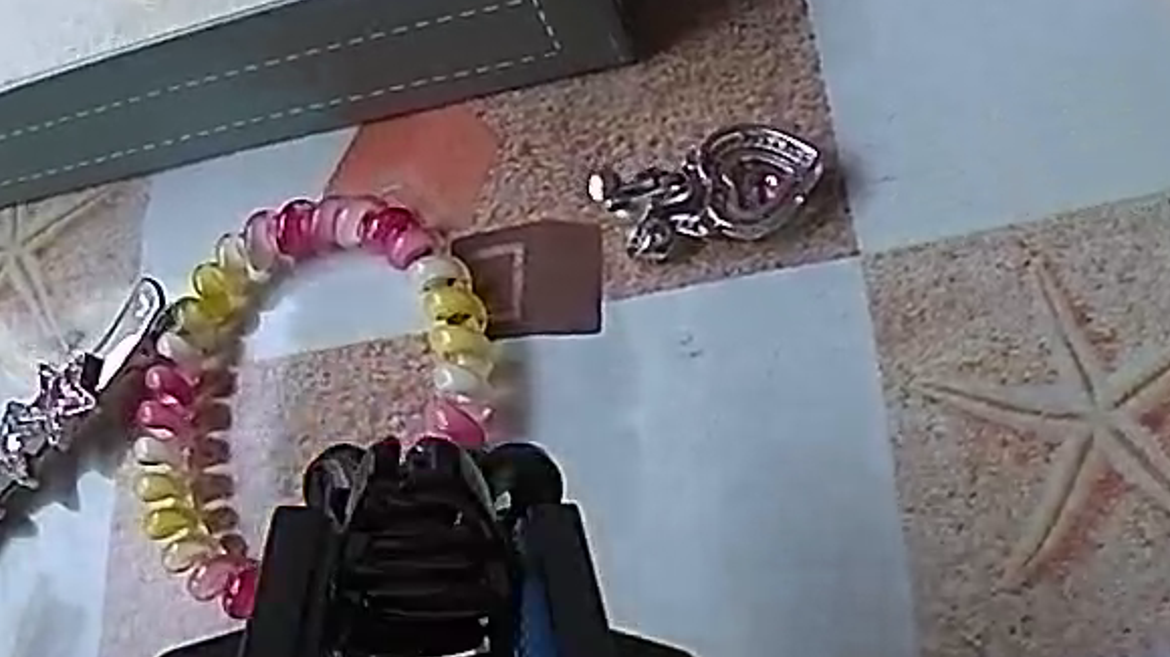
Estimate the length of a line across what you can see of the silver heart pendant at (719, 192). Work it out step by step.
Physical span ≈ 3.3 cm
Endpoints: (622, 227), (826, 154)
Apparent span = √((826 − 622)² + (227 − 154)²) = 217 px
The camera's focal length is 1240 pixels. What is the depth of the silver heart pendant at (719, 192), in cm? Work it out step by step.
Depth = focal length × physical span ÷ apparent span = 1240 × 3.3 ÷ 217 = 18.9 cm
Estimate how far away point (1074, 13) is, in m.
0.177
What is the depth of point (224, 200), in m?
0.230
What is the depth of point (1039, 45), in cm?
17.7
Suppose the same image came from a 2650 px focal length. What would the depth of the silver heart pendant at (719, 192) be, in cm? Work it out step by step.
Depth = focal length × physical span ÷ apparent span = 2650 × 3.3 ÷ 217 = 40.3 cm
